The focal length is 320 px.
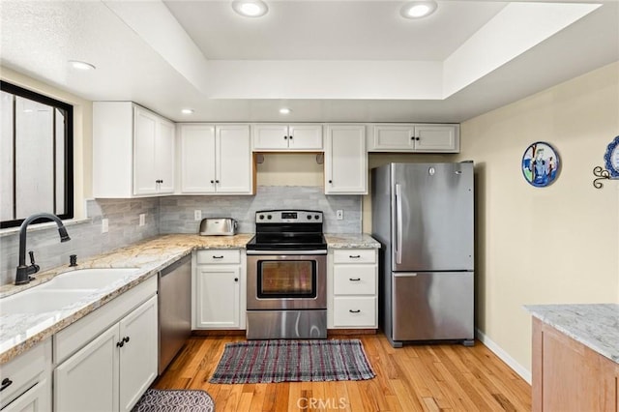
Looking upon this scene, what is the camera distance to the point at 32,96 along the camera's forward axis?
205 centimetres

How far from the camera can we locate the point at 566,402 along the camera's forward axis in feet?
4.53

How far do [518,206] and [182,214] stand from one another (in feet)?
10.8

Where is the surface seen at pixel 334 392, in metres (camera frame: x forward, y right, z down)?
(2.26, 0.17, 1.31)

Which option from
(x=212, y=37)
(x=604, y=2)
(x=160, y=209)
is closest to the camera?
(x=604, y=2)

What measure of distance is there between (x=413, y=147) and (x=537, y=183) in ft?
4.18

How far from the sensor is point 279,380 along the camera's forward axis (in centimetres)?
239

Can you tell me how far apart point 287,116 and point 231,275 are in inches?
63.5

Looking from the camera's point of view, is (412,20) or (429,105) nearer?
(412,20)

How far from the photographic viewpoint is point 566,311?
1.54m

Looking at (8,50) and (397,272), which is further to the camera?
(397,272)

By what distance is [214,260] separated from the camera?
9.96 ft

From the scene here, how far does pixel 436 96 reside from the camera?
99.6 inches

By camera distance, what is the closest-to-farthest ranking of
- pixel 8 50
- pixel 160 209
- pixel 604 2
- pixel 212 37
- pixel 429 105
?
pixel 604 2 < pixel 8 50 < pixel 212 37 < pixel 429 105 < pixel 160 209

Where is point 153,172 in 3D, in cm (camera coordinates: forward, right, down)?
(288, -140, -30)

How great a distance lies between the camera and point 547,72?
6.30 ft

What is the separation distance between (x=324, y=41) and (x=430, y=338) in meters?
2.63

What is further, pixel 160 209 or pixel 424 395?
pixel 160 209

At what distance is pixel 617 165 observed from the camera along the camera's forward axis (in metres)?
1.72

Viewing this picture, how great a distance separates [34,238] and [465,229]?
3215mm

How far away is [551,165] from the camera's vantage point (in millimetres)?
2146

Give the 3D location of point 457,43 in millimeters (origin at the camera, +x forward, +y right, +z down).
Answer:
(2197, 1018, -1117)

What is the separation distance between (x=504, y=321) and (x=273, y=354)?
1.97m
